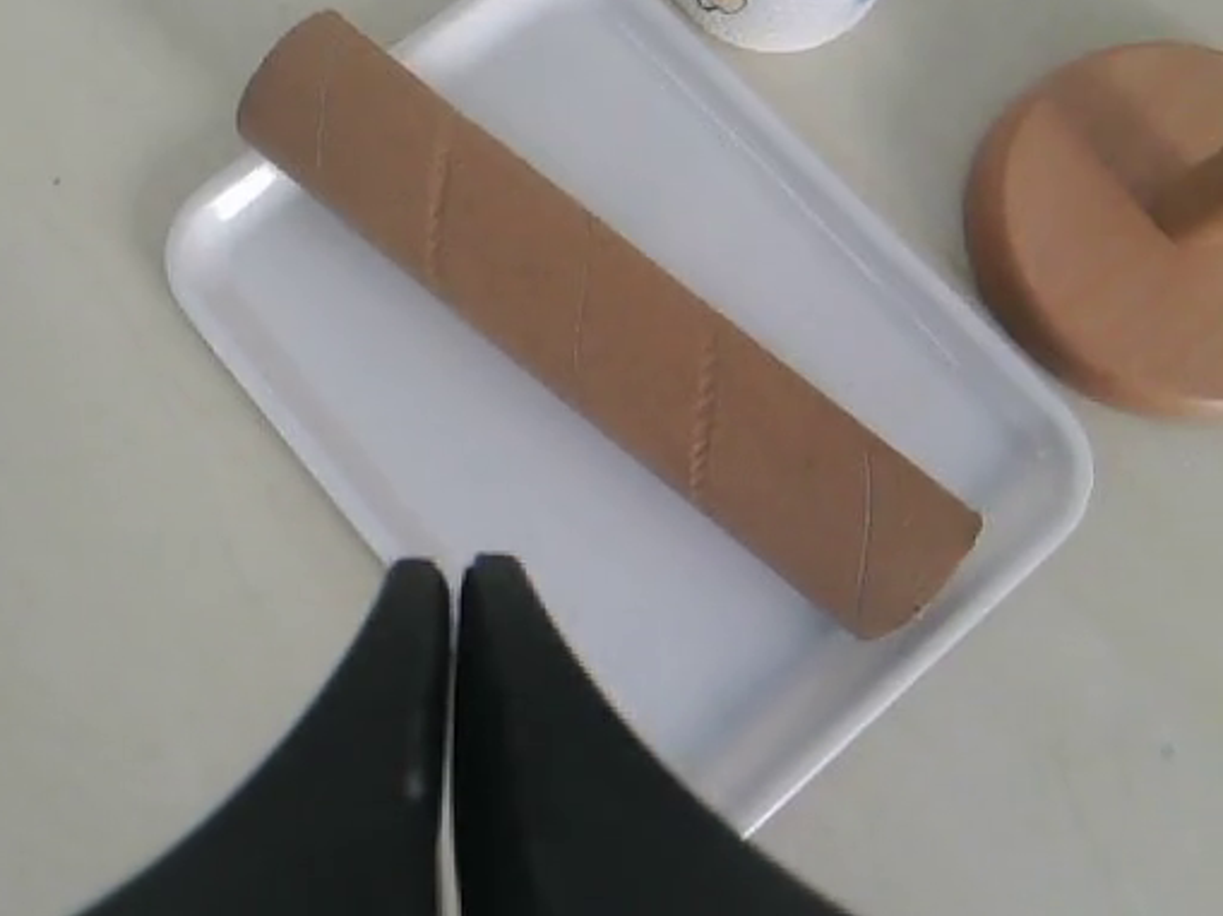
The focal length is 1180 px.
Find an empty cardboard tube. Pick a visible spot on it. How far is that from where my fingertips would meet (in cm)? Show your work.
Where the fingertips would meet: at (459, 644), depth ≈ 12.0 cm
Empty cardboard tube: at (601, 318), depth ≈ 34.1 cm
Forward = object depth - fingertip depth = 34.1 - 12.0 = 22.1 cm
Right of the fingertips ≈ 4.0 cm
Down from the fingertips ≈ -3.5 cm
Straight-line distance = √(forward² + right² + down²) = √(22.1² + 4.0² + (-3.5)²) = 22.7 cm
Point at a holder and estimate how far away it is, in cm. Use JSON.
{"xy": [1118, 236], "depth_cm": 38.2}
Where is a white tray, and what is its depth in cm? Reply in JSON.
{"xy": [397, 450], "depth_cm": 37.9}
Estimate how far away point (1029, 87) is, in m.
0.42
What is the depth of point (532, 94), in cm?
41.7
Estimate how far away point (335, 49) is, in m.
0.36
